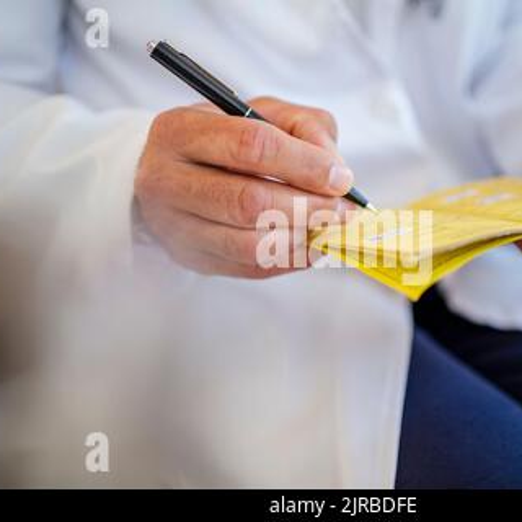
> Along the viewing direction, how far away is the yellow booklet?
50.9 centimeters
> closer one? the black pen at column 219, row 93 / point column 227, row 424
the black pen at column 219, row 93
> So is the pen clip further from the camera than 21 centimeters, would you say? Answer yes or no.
yes
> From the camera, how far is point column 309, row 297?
64.1 centimeters
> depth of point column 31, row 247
57.9 centimeters
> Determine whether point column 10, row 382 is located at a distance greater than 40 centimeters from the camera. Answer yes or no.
yes
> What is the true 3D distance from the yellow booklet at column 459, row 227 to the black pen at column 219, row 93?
13.5 centimeters
